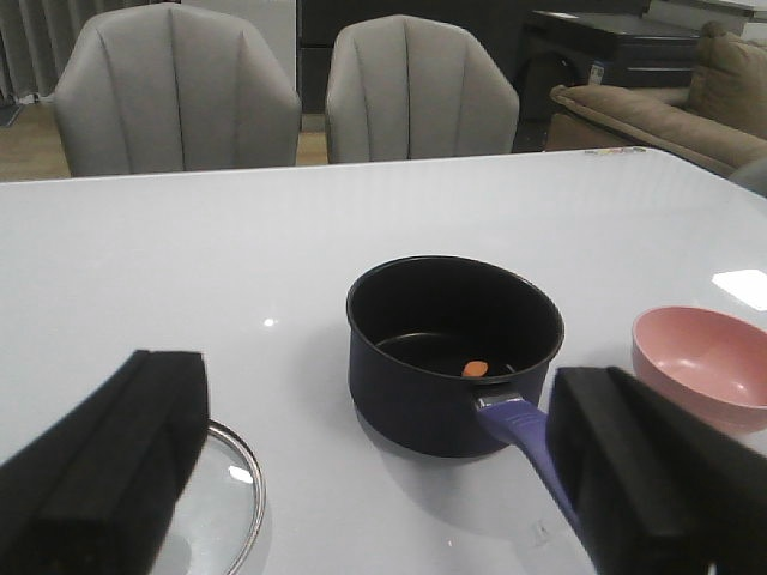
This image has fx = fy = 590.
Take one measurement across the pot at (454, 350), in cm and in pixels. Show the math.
Actual size ≈ 14.7 cm
Opposite edges: (352, 397), (541, 386)
Apparent size = √((541 − 352)² + (397 − 386)²) = 189 px
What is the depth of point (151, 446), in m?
0.079
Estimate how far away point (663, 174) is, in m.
1.027
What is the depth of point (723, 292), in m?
0.690
